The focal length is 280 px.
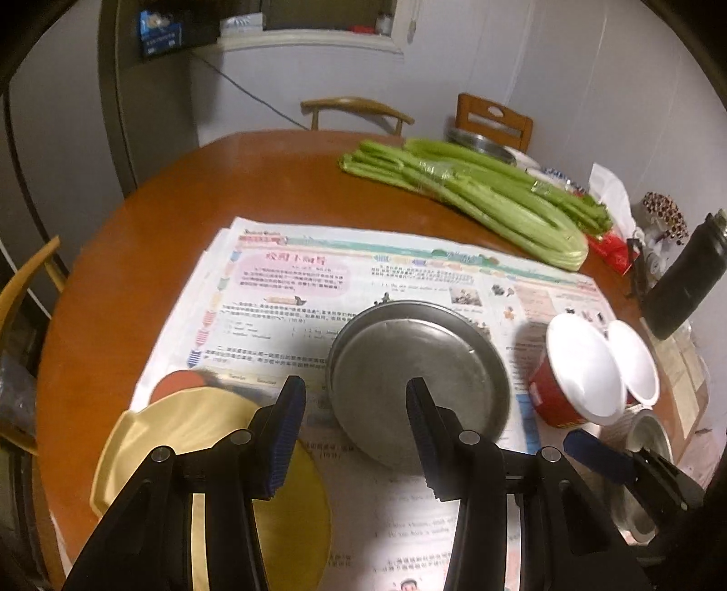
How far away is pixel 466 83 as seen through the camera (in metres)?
0.941

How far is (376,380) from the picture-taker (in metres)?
0.201

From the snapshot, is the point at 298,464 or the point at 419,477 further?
the point at 419,477

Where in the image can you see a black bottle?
(686, 282)

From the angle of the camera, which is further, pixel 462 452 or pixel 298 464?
pixel 298 464

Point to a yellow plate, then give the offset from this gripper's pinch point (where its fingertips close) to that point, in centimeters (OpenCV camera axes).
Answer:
[182, 432], offset (-10.5, 3.8, 0.2)

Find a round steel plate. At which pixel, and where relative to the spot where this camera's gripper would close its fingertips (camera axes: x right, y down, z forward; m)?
(418, 359), offset (0.048, 0.004, 0.086)

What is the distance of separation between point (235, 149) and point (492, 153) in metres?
0.539

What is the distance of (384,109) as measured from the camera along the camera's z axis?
967 mm

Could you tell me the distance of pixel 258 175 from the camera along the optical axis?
1.220ft

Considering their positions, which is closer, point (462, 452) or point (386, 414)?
point (462, 452)

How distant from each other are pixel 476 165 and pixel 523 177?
0.087 metres

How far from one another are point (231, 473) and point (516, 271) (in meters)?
0.352

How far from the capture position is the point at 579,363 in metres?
0.206

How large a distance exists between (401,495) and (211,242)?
0.294 meters

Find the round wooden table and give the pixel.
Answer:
[136, 255]

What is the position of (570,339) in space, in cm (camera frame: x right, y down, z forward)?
(19.4, 2.6, 20.2)

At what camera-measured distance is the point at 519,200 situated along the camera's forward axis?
0.330 meters

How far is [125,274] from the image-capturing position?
22.7 cm

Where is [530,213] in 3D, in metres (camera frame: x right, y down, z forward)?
(0.241, -0.137, 0.325)

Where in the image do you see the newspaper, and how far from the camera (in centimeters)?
[282,291], 24.1 centimeters

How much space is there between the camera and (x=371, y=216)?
0.332 m
